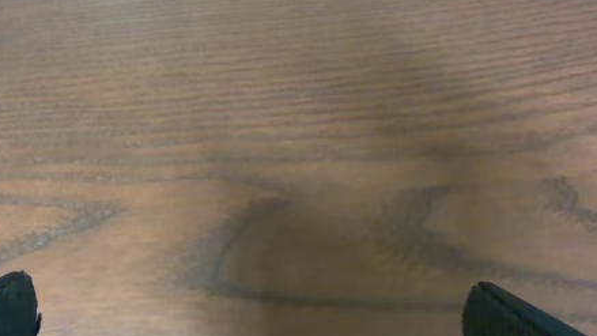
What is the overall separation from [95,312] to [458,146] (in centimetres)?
18.7

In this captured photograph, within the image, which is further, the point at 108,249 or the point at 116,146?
the point at 116,146

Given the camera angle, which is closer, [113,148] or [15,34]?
[113,148]

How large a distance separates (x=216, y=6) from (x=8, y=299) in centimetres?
21.8

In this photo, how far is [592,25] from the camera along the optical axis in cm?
26.2

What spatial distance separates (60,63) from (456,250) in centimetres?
23.0

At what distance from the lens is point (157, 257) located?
19.7 centimetres

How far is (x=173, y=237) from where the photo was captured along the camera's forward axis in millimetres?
201

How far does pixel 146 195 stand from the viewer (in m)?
0.208

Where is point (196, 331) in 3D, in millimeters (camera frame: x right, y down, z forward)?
(-44, 69, 186)

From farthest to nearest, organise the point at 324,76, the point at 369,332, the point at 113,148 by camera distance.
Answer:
the point at 324,76 → the point at 113,148 → the point at 369,332

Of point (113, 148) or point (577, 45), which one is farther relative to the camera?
point (577, 45)

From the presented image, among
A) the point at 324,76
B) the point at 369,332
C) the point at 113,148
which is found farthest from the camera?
the point at 324,76

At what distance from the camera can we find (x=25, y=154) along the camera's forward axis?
21.4cm

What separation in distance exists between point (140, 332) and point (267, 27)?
17.4 cm

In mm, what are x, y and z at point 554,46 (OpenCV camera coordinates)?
(139, -67, 255)

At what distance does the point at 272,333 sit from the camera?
187 mm

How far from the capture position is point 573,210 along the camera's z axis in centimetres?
21.6

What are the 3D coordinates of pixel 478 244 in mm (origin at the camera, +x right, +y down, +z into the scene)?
(79, 34, 207)

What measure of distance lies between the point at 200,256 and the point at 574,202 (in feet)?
0.568

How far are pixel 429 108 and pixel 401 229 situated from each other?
68 millimetres

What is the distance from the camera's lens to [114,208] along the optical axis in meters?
0.205

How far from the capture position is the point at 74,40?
246mm
